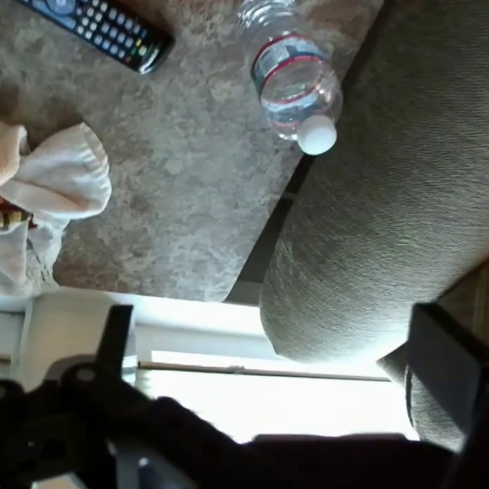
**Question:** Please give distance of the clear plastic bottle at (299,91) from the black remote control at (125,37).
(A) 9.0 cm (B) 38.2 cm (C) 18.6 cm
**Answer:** (C)

